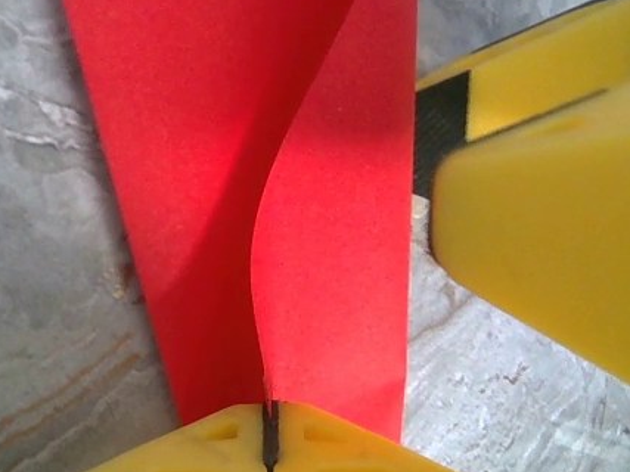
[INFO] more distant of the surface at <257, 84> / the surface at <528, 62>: The surface at <528, 62>.
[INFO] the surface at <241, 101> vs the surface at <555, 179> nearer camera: The surface at <555, 179>.
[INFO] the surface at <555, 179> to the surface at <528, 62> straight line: 67 mm.
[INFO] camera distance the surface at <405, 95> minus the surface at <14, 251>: 42 mm.
